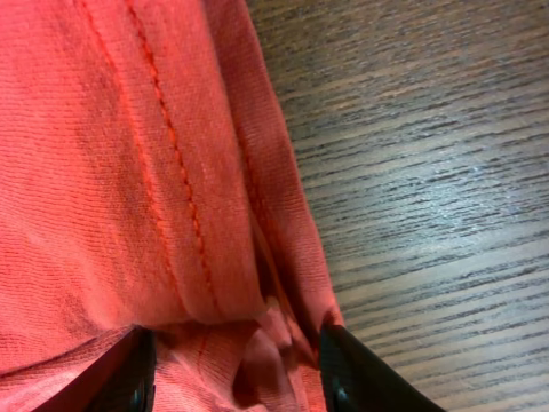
In the comparison between the surface at 337,381 and the surface at 174,24, the closer to the camera is the surface at 174,24.
In the comparison between the surface at 345,104 and the surface at 366,306, the closer to the camera is the surface at 345,104.
In the comparison between the surface at 251,74 and the surface at 436,322, the closer to the camera is the surface at 251,74.
distance from the surface at 337,381 to the surface at 251,74 is roughly 6.5cm
Relative to the camera, the surface at 535,172 sits at a depth of 8.5cm.
The straight-line distance between the surface at 436,322 and the surface at 174,24 is 9.6cm.
The actual distance between the surface at 345,104 and the surface at 535,172 is close to 4.6cm.
